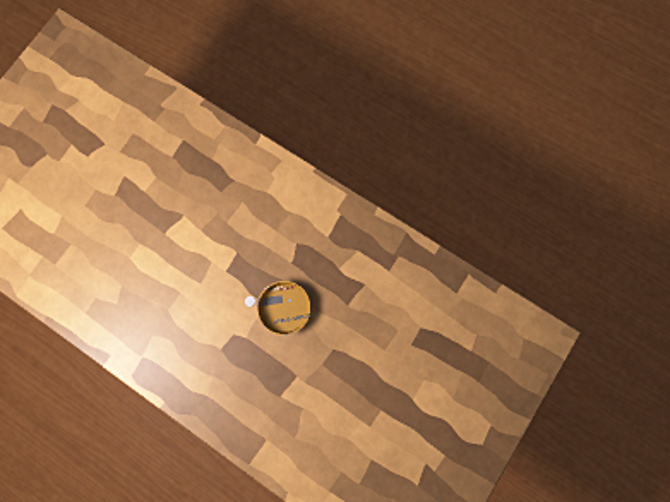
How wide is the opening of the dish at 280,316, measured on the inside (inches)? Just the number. 4
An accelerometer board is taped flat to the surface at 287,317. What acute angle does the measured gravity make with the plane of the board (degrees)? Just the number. 90
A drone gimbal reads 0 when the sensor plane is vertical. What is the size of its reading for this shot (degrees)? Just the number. 82
